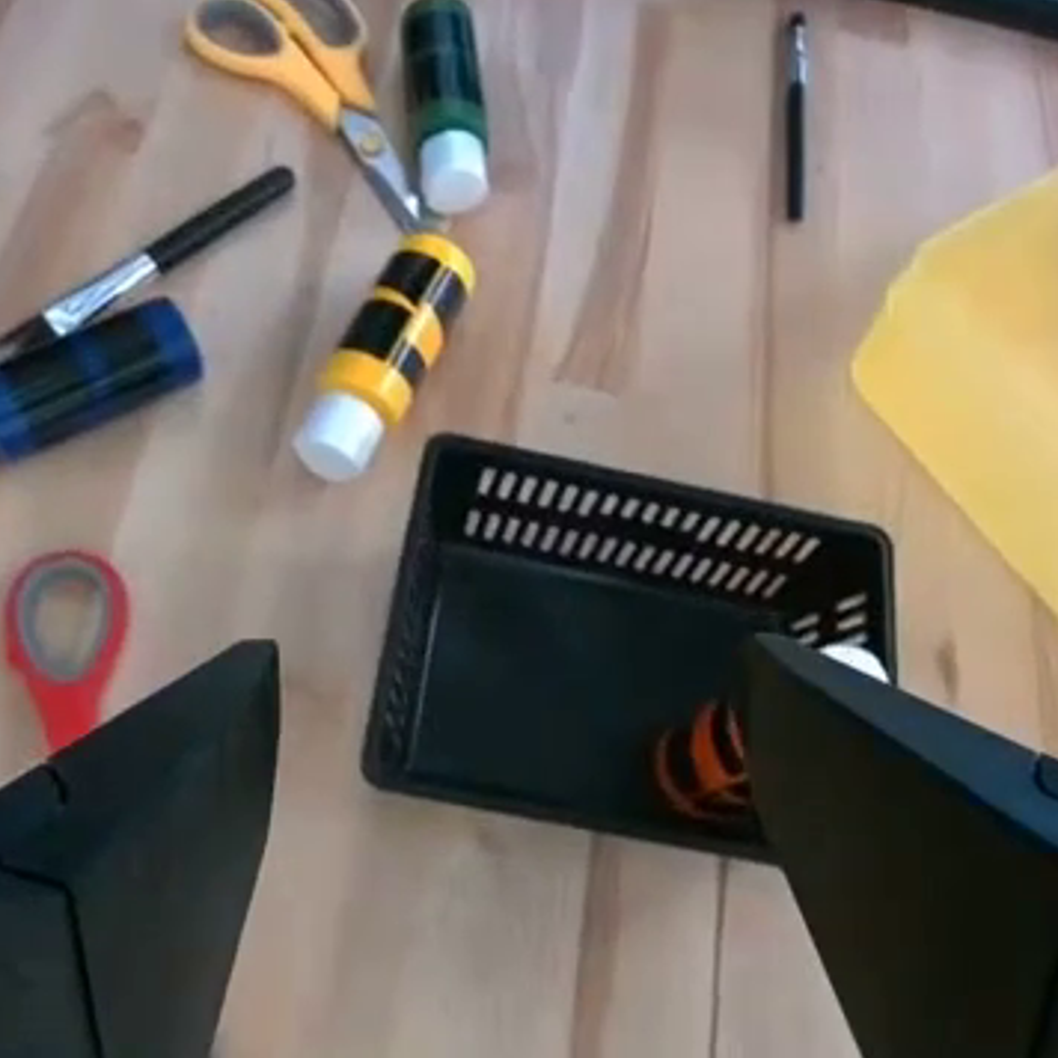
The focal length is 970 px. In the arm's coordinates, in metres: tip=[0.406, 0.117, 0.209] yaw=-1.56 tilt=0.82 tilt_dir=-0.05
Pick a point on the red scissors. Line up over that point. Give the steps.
Red scissors: pixel (66, 679)
Going straight down, the gripper lands at: (427, 894)
Offset right in the picture ≈ -0.117 m
Offset up in the picture ≈ 0.062 m
Picture right, in the arm's axes = (cos(yaw), sin(yaw)) = (cos(-1.56), sin(-1.56)) = (0.011, -1.000)
Picture up, in the arm's axes = (-sin(yaw), cos(yaw)) = (1.000, 0.011)
Move = offset right × picture right + offset up × picture up = -0.117 × (0.011, -1.000) + 0.062 × (1.000, 0.011) = (0.061, 0.118) m
Goal = tip + move = (0.406, 0.117) + (0.061, 0.118) = (0.467, 0.235) m
Length of the move = √(0.061² + 0.118²) = 0.133 m
Lined up before the move (within 0.02 m)? 0.133 ≥ 0.02, so no
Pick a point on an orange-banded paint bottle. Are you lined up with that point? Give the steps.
Orange-banded paint bottle: pixel (381, 364)
Going straight down, the gripper lands at: (427, 894)
Offset right in the picture ≈ -0.019 m
Offset up in the picture ≈ 0.169 m
Picture right, in the arm's axes = (cos(yaw), sin(yaw)) = (cos(-1.56), sin(-1.56)) = (0.011, -1.000)
Picture up, in the arm's axes = (-sin(yaw), cos(yaw)) = (1.000, 0.011)
Move = offset right × picture right + offset up × picture up = -0.019 × (0.011, -1.000) + 0.169 × (1.000, 0.011) = (0.169, 0.021) m
Goal = tip + move = (0.406, 0.117) + (0.169, 0.021) = (0.575, 0.138) m
Length of the move = √(0.169² + 0.021²) = 0.170 m
Lined up (within 0.02 m)? 0.170 ≥ 0.02, so no
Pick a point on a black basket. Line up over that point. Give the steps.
Black basket: pixel (595, 578)
Going straight down, the gripper lands at: (427, 894)
Offset right in the picture ≈ 0.059 m
Offset up in the picture ≈ 0.107 m
Picture right, in the arm's axes = (cos(yaw), sin(yaw)) = (cos(-1.56), sin(-1.56)) = (0.011, -1.000)
Picture up, in the arm's axes = (-sin(yaw), cos(yaw)) = (1.000, 0.011)
Move = offset right × picture right + offset up × picture up = 0.059 × (0.011, -1.000) + 0.107 × (1.000, 0.011) = (0.108, -0.058) m
Goal = tip + move = (0.406, 0.117) + (0.108, -0.058) = (0.514, 0.059) m
Length of the move = √(0.108² + (-0.058)²) = 0.123 m
Lined up before the move (within 0.02 m)? 0.123 ≥ 0.02, so no
